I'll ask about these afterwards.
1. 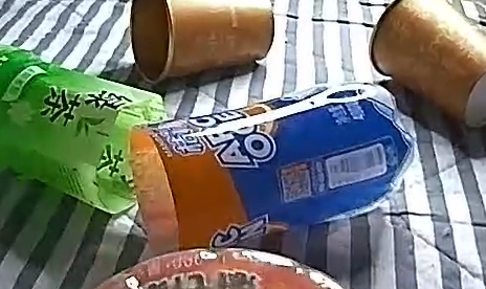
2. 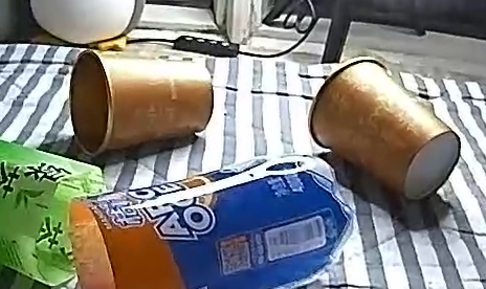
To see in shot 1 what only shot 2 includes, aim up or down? up
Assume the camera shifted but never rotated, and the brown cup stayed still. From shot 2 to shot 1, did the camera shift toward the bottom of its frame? yes
